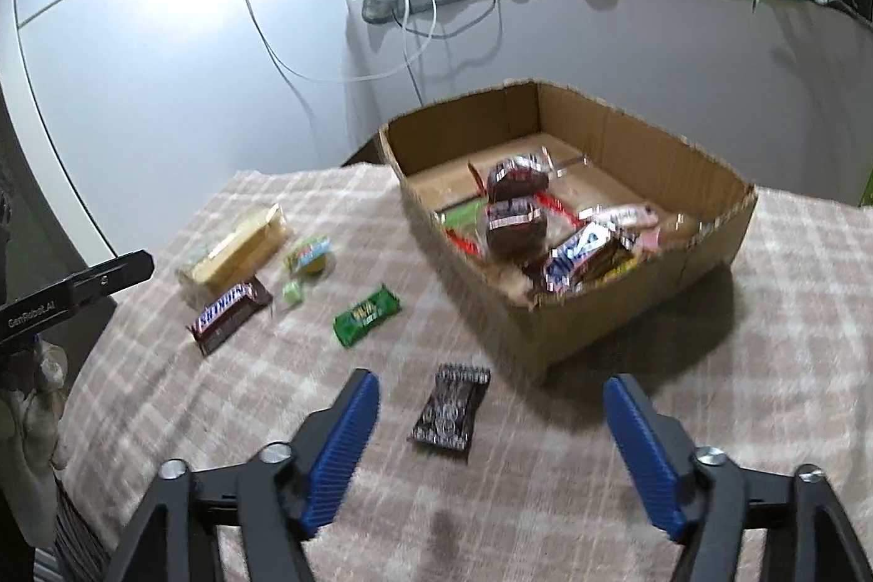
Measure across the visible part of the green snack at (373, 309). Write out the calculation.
Physical size ≈ 4.6 cm
Endpoints: (336, 336), (394, 295)
Size in the image = √((394 − 336)² + (336 − 295)²) = 71 px
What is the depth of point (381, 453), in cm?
16.8
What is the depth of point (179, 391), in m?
0.204
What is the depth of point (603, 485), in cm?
14.4
